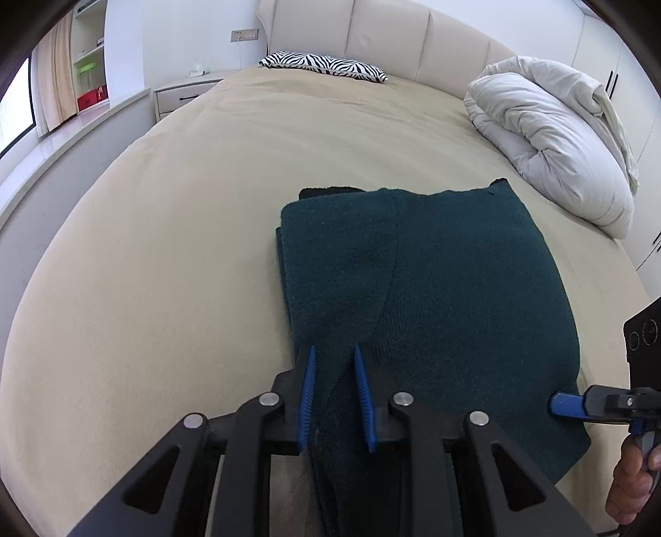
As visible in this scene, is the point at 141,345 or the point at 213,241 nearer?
the point at 141,345

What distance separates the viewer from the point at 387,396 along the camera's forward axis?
3.14 inches

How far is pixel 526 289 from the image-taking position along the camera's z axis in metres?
0.152

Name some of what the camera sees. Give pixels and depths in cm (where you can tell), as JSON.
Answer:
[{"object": "padded headboard", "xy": [393, 29]}, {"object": "beige bed", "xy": [186, 247], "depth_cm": 16.6}]

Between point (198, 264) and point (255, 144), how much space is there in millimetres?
195

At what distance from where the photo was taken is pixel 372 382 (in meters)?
0.088

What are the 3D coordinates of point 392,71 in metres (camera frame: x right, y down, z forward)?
(0.348, -1.203, 1.030)

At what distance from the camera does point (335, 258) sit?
0.499 feet

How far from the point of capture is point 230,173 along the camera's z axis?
22.6cm

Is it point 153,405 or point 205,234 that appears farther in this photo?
point 205,234

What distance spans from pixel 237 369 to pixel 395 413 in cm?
8.9

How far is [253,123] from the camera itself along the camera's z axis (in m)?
0.317

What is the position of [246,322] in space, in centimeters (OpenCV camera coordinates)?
(-5.0, 2.3, 14.2)

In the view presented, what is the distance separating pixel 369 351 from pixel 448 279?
0.081 meters

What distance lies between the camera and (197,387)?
11.5cm

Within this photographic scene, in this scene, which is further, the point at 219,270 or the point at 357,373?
the point at 219,270

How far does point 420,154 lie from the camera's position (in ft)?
1.110

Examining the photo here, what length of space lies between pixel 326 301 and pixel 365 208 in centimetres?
8.9
